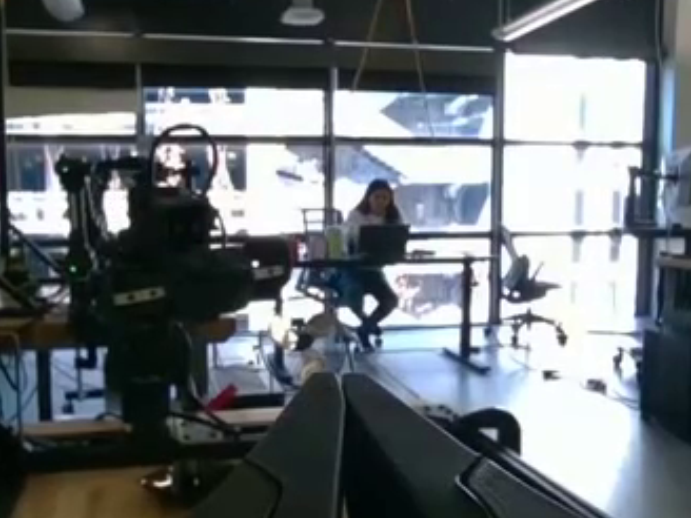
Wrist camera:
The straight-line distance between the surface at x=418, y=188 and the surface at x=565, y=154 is 1.1 m.
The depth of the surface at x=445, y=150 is 4.9 m.
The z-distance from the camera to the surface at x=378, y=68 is 4.8 m.
